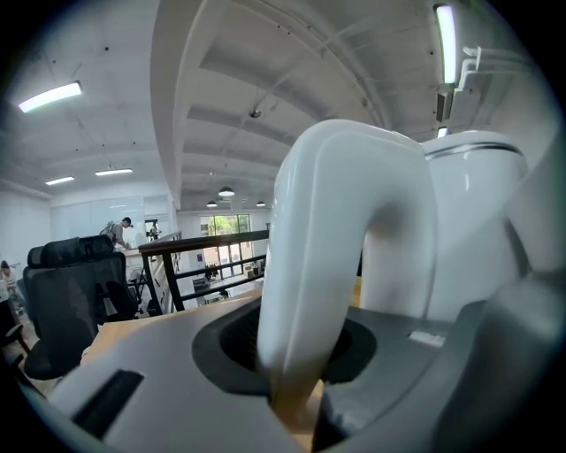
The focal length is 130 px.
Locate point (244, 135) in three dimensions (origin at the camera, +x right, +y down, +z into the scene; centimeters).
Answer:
(-109.7, -266.9, 335.6)

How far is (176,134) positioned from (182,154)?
132.0 centimetres

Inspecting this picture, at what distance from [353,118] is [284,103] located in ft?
5.820

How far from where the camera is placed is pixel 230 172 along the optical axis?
5.391 m

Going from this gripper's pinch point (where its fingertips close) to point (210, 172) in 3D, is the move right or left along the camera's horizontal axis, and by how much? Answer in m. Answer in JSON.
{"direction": "left", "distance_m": 2.996}

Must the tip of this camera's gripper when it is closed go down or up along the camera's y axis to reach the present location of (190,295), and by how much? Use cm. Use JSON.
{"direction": "down", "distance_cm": 44.1}

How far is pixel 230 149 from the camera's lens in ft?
12.889

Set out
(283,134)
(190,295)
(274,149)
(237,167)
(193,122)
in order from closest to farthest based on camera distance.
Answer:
1. (190,295)
2. (193,122)
3. (283,134)
4. (274,149)
5. (237,167)

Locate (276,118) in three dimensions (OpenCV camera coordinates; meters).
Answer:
(-0.154, -2.776, 2.826)

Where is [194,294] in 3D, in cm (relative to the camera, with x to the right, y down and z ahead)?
(-64.6, 48.6, 81.9)

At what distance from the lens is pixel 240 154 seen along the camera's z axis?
14.174 feet

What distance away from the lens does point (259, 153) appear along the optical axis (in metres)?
4.517

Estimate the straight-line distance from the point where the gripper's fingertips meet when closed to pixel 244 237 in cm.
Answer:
102.6

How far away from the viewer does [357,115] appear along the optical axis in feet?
8.109

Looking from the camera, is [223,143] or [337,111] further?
[223,143]

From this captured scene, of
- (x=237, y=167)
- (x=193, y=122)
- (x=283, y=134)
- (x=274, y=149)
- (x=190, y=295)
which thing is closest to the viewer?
(x=190, y=295)

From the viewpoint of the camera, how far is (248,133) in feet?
10.670

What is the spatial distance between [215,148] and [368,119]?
4584 mm

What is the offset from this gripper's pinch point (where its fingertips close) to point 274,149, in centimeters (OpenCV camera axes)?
(-28.4, -281.9, 418.3)

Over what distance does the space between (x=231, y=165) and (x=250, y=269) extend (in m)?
6.406

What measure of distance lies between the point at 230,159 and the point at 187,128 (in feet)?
6.330

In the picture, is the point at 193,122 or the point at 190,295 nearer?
the point at 190,295

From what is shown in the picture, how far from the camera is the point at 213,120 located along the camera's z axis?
2.443m

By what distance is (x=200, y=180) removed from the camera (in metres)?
5.296

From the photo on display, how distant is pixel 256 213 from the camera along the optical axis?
6.554 metres

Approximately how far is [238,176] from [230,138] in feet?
7.826
